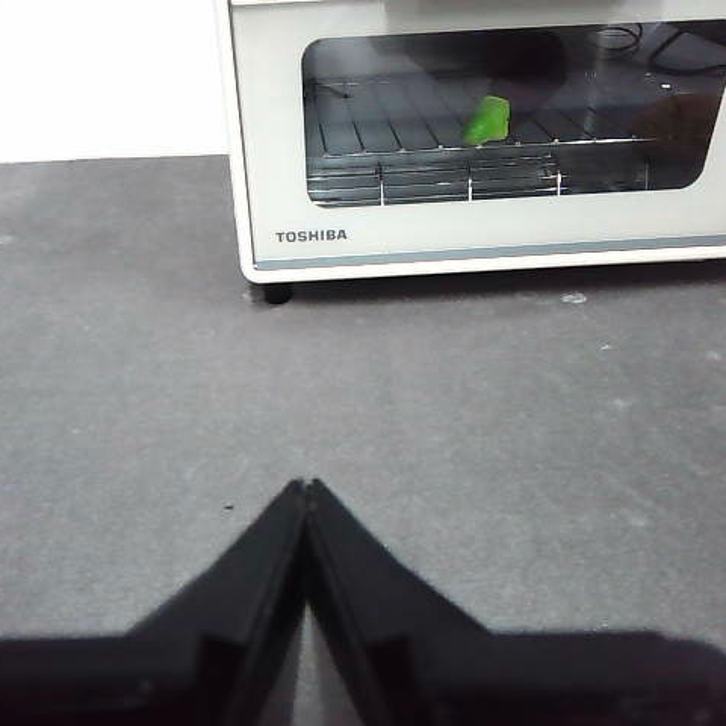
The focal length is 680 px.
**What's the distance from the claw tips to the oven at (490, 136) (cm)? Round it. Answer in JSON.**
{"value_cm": 31}

